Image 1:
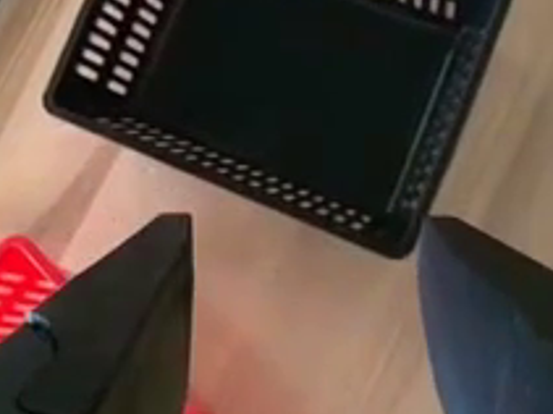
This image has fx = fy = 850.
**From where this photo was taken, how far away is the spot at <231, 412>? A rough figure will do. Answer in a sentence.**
The camera is separated from the spot at <231, 412> by 370 millimeters.

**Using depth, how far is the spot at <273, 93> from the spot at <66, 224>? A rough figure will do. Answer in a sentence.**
The distance separating the spot at <273, 93> and the spot at <66, 224> is roughly 113 millimeters.

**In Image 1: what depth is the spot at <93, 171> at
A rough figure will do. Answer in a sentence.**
The camera is separated from the spot at <93, 171> by 390 millimeters.

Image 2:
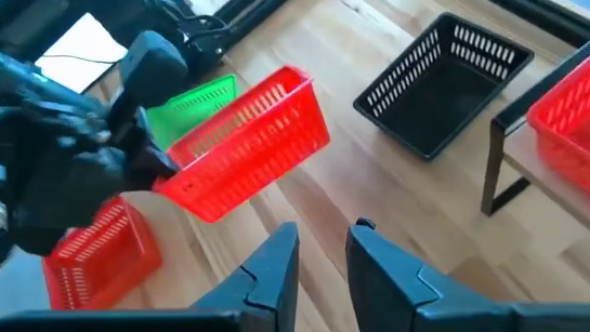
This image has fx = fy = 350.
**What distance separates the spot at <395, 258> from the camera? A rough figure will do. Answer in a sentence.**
Looking through the camera, the spot at <395, 258> is about 79 millimeters away.

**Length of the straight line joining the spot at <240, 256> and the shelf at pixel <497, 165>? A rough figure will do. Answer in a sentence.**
Between the spot at <240, 256> and the shelf at pixel <497, 165>, the distance is 308 millimeters.

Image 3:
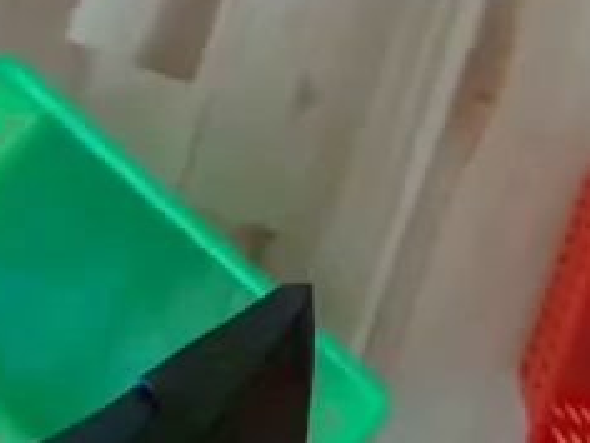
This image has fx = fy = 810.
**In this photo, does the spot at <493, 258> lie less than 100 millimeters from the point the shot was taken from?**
no

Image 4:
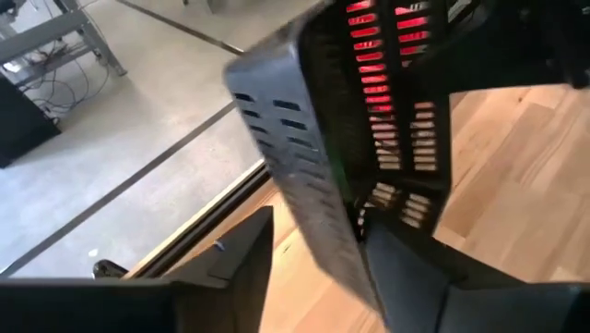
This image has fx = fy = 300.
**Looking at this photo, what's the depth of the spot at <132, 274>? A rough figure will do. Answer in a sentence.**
The camera is separated from the spot at <132, 274> by 411 millimeters.

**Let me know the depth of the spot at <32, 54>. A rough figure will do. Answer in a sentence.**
The spot at <32, 54> lies at roughly 2574 millimeters from the camera.

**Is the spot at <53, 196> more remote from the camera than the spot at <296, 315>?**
yes

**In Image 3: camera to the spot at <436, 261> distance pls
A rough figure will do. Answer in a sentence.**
The spot at <436, 261> has a depth from the camera of 304 millimeters.

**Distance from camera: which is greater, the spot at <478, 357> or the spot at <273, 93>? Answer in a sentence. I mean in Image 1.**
Of the spot at <478, 357> and the spot at <273, 93>, the more distant from the viewpoint is the spot at <273, 93>.

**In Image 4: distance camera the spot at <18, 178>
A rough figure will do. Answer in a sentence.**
The camera depth at the spot at <18, 178> is 2075 millimeters.

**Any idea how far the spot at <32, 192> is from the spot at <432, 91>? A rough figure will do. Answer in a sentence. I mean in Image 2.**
From the spot at <32, 192> to the spot at <432, 91> it is 418 millimeters.

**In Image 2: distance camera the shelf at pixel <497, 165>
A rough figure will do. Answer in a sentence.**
The shelf at pixel <497, 165> sits 263 millimeters from the camera.

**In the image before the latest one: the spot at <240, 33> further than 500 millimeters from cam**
no

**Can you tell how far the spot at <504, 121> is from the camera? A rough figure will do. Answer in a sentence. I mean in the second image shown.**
Along the camera's viewing axis, the spot at <504, 121> is 219 millimeters out.

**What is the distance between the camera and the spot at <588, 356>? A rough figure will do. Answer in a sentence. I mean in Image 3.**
The camera sees the spot at <588, 356> at a depth of 307 millimeters.

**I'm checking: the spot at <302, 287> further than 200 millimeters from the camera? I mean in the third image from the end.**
yes

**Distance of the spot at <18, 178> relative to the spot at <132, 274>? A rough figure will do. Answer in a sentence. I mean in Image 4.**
The 3D distance between the spot at <132, 274> and the spot at <18, 178> comes to 2400 millimeters.

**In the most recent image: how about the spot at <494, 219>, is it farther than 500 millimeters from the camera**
no

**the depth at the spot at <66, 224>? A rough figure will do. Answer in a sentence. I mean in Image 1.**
The distance from the camera to the spot at <66, 224> is 390 millimeters.

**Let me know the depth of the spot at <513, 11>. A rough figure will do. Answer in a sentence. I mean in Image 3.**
From where the picture was taken, the spot at <513, 11> is about 294 millimeters away.

